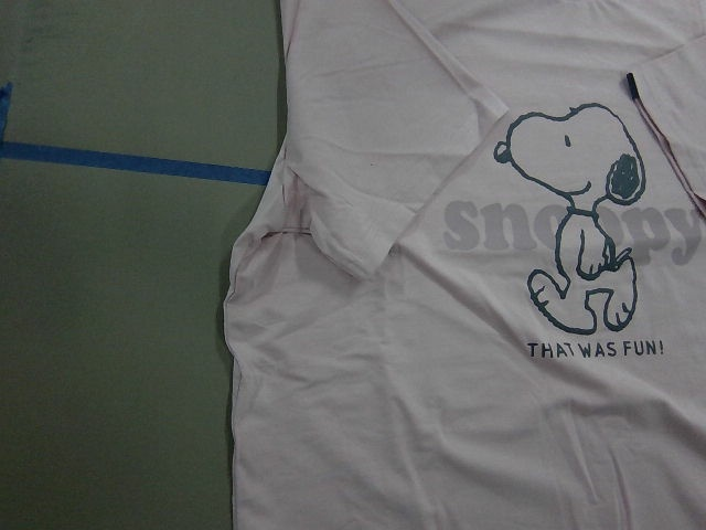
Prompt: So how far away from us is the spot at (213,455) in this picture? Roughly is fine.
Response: 30 cm

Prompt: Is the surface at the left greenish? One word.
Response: Yes

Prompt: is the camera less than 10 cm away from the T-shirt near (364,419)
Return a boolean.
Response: False

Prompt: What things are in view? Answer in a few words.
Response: A pale pink Snoopy T-shirt and blue tape

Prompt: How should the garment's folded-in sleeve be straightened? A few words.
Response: Grip its hem and pull outward gently

